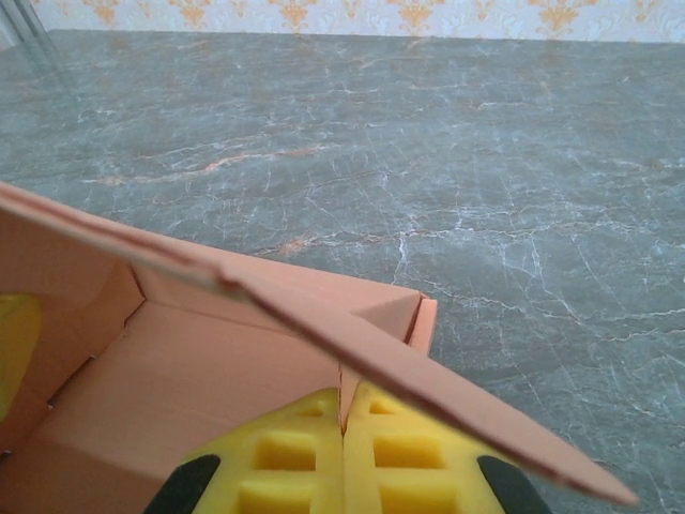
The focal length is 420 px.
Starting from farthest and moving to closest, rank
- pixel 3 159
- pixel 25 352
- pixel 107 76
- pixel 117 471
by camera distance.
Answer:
pixel 107 76 > pixel 3 159 > pixel 117 471 > pixel 25 352

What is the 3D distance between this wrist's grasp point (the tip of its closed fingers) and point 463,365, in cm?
10.0

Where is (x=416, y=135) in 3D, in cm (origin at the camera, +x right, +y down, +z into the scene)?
(5.2, -8.8, 31.3)

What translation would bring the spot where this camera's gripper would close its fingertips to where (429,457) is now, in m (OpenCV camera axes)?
(0.014, -0.001, -0.023)

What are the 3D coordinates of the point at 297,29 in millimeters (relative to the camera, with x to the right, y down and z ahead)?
(-60, -269, 500)

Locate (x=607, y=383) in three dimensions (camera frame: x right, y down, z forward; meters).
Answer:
(0.105, 0.053, 0.167)

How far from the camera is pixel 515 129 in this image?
309 millimetres

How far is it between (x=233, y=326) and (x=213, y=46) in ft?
1.40

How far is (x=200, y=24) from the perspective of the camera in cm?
53.5

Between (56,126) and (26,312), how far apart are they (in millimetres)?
322

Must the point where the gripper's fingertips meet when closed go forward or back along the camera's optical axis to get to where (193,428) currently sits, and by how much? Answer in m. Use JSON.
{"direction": "forward", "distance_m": 0.069}

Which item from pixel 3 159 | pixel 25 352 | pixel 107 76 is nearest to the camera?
pixel 25 352

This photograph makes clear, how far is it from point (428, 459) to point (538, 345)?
13.2cm

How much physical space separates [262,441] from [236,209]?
0.22 meters

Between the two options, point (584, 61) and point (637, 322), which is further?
point (584, 61)

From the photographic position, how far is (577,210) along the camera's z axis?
0.789 feet

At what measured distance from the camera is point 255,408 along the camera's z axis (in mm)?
166

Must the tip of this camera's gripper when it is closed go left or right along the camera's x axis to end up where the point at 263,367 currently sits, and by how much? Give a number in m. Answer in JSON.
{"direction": "left", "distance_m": 0.035}

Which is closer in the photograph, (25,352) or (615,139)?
(25,352)

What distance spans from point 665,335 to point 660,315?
0.037 ft

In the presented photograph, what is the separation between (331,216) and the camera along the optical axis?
0.26 metres

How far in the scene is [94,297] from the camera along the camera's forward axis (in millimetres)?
180

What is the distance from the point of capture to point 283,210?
0.865 ft

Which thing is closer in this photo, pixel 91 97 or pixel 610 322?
pixel 610 322

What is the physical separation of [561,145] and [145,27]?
55.7 cm

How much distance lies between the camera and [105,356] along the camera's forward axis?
7.30 inches

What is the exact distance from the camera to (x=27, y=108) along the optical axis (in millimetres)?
412
